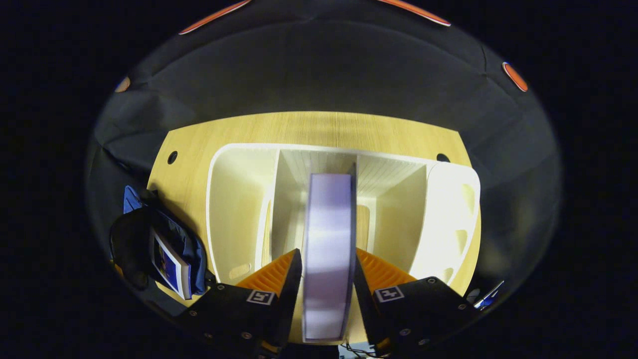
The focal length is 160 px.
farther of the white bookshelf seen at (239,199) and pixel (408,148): pixel (408,148)
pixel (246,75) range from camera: 0.214 m
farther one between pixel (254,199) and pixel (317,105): pixel (317,105)
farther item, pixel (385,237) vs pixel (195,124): pixel (195,124)
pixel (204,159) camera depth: 0.356 m
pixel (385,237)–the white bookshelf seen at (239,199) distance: 0.252 m
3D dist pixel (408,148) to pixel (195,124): 0.669 m
